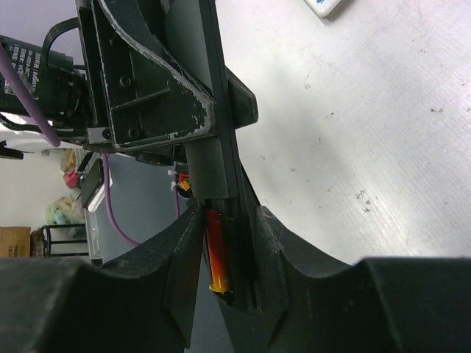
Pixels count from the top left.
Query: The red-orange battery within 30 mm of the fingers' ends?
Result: Yes.
